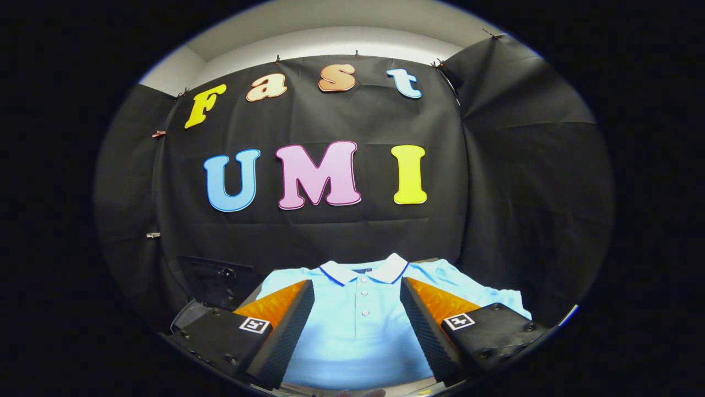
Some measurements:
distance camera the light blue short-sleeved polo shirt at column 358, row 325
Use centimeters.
17.6 cm

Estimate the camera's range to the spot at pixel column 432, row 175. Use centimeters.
79.0 cm

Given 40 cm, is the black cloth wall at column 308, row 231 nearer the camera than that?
no

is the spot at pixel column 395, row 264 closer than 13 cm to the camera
no

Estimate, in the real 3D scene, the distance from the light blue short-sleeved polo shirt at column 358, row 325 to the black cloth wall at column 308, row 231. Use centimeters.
61.2 cm

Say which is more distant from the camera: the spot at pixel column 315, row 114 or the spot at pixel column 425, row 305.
the spot at pixel column 315, row 114

